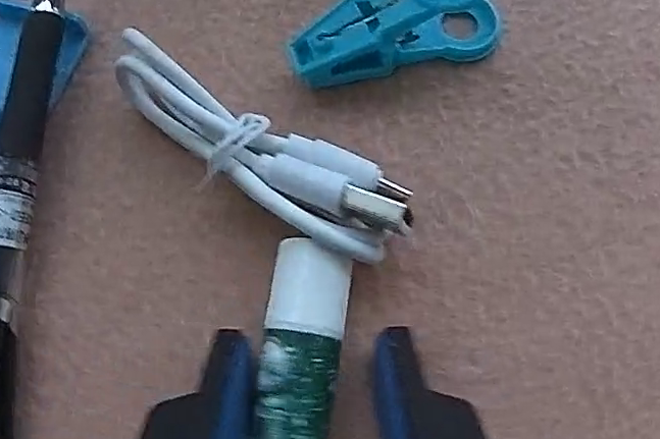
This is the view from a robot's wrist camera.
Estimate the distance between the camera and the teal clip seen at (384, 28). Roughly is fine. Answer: About 13 cm.
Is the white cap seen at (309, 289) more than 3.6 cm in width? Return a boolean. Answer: false
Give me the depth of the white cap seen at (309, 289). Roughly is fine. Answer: Looks like 12 cm.
